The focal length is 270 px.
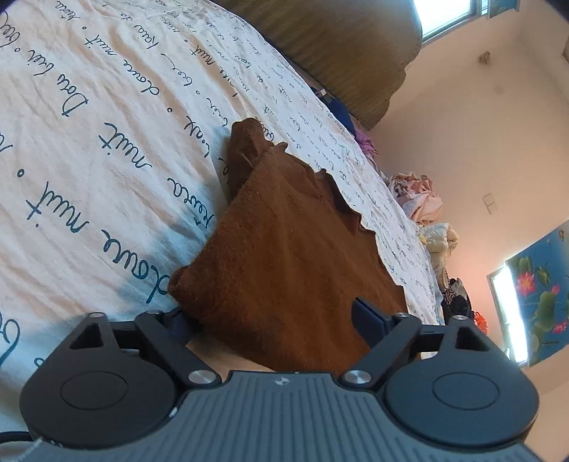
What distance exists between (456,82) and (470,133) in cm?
54.4

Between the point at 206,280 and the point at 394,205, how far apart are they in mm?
799

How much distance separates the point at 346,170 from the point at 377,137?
6.658 feet

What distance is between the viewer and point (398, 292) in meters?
0.44

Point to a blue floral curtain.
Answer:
(536, 284)

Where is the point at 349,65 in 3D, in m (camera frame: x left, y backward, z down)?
(-0.404, -1.272, -1.007)

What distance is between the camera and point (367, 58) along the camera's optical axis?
4.100 ft

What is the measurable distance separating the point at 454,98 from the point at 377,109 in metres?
0.85

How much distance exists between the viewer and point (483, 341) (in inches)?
2.74

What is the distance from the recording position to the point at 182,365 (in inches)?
2.54

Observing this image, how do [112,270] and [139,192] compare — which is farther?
[139,192]

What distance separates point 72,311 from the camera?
86mm

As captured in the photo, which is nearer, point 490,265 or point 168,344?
point 168,344

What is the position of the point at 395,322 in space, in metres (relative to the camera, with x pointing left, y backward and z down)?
(-0.052, -0.107, 0.038)

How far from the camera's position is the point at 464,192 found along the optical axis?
6.222 feet

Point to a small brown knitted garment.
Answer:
(284, 248)

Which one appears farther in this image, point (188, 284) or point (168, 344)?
point (188, 284)

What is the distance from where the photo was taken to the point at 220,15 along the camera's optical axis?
0.41 meters

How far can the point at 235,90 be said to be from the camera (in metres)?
0.29
